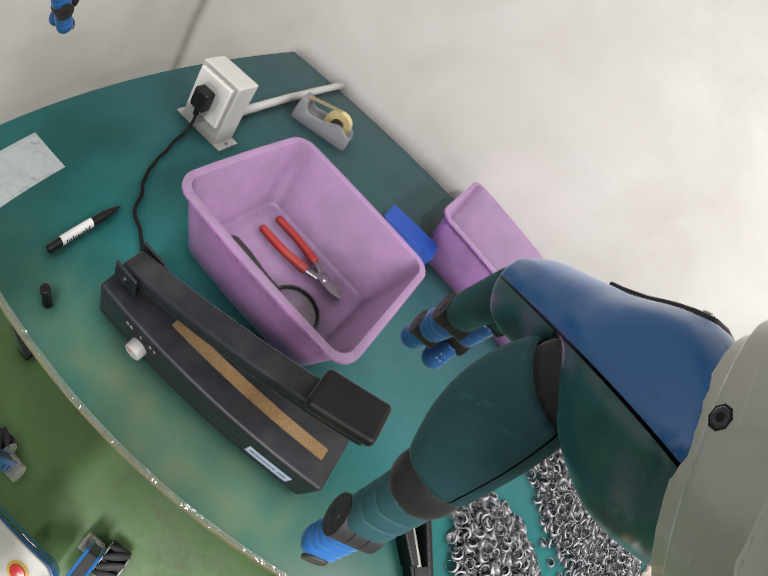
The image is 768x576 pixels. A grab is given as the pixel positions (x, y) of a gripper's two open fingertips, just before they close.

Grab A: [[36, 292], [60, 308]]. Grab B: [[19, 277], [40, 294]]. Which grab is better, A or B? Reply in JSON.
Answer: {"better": "A", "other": "finger_hits_object"}

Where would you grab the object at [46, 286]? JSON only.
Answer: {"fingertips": [[34, 304], [60, 298]]}

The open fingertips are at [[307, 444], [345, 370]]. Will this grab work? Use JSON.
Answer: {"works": true}

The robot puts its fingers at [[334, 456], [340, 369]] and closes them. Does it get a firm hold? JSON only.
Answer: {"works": true}

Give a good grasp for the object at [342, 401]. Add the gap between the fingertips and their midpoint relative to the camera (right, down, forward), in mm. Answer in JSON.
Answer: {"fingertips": [[317, 450], [356, 377]], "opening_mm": 89, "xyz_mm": [-42, 113, 348]}

